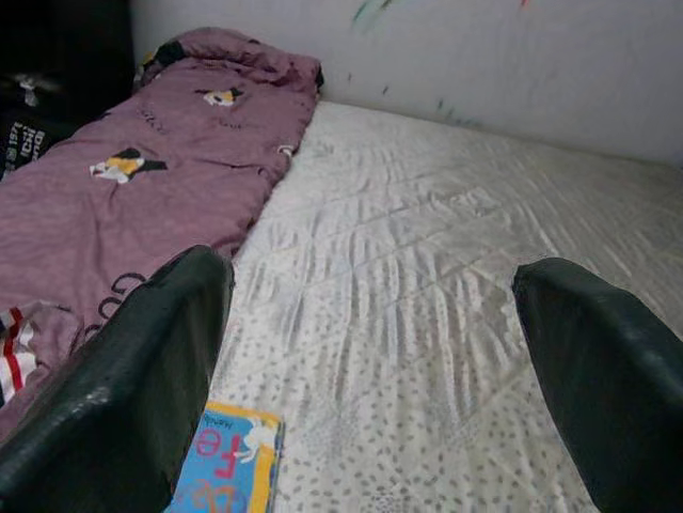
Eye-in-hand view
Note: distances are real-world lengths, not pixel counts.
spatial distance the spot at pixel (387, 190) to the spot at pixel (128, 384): 90.6 cm
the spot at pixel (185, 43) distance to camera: 125.2 cm
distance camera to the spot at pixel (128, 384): 5.6 cm
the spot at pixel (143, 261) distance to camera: 59.2 cm
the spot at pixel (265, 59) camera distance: 125.3 cm
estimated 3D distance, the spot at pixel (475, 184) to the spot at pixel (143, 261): 76.6 cm
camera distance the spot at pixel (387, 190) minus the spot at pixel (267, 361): 41.8 cm
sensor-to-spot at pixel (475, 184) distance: 104.7 cm
